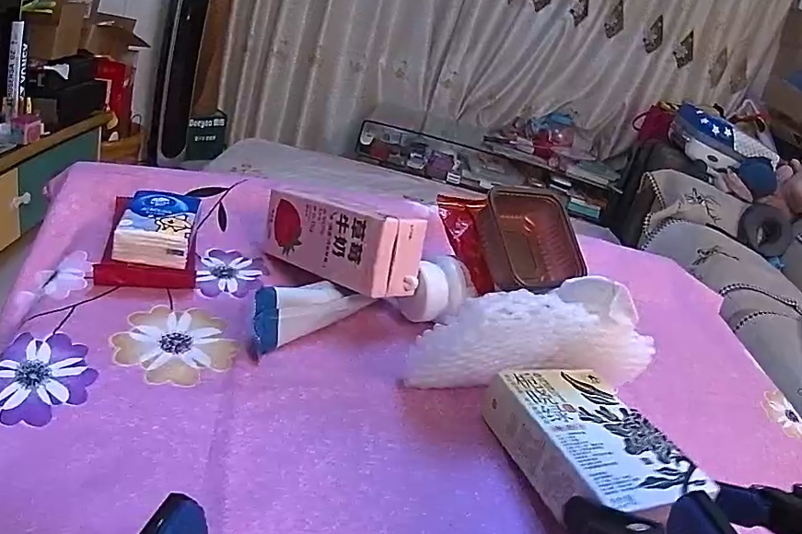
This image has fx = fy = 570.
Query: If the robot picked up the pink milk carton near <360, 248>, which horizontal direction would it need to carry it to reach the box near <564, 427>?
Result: right
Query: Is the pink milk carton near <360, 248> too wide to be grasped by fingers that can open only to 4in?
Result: No
